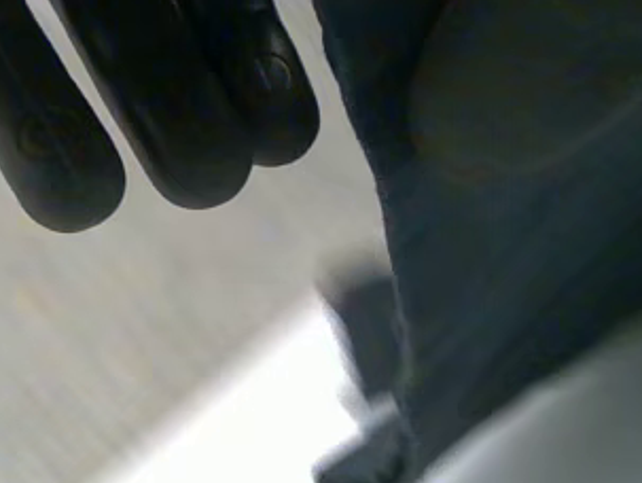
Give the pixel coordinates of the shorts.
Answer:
[628, 123]

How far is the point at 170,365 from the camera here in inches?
25.62

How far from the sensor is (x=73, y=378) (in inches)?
24.82

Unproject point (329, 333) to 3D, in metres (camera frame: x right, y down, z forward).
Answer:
(0.006, 0.069, 0.634)

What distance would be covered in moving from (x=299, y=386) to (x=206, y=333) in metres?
0.098

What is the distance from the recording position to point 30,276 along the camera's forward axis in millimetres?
611

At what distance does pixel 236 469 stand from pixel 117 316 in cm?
15.3

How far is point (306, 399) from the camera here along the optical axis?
0.584 meters

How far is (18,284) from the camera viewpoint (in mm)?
609

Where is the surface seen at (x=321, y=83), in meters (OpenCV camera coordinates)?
(-0.001, -0.125, 0.655)

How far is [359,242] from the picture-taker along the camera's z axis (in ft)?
2.240

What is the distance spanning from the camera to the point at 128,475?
0.641 m

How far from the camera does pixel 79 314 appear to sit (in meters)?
0.625

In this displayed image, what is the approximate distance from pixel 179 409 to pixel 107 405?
0.056 m
